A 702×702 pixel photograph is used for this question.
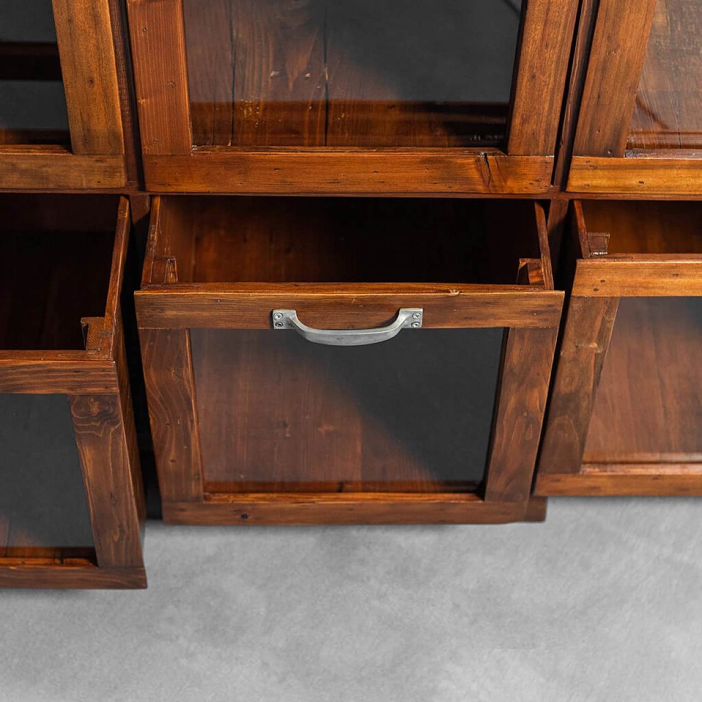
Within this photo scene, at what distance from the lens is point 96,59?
854mm

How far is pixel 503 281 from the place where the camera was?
1.07 m

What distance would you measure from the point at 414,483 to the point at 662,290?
0.35 meters

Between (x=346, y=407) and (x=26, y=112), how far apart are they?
454 millimetres

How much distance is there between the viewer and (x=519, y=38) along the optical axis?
2.81 ft

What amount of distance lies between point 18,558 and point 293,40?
0.60 metres

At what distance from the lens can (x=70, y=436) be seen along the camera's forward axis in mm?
958

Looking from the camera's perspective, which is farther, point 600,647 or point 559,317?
point 600,647

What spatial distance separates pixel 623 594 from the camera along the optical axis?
115 cm

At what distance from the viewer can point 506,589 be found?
115 cm

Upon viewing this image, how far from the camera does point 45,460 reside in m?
1.02

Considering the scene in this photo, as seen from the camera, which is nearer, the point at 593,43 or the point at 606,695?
the point at 593,43

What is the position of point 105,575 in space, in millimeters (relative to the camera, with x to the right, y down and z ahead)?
(-261, 237, 1068)

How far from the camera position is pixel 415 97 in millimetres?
968

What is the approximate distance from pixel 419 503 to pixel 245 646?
244 millimetres

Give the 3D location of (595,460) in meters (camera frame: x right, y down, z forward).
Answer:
(0.27, 0.12, 1.13)

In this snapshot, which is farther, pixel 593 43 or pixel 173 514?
pixel 173 514

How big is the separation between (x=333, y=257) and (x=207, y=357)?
220 millimetres

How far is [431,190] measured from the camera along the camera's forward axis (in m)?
0.94

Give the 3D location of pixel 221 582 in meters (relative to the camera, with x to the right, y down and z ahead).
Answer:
(-0.15, 0.26, 1.15)

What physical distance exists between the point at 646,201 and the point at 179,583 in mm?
681
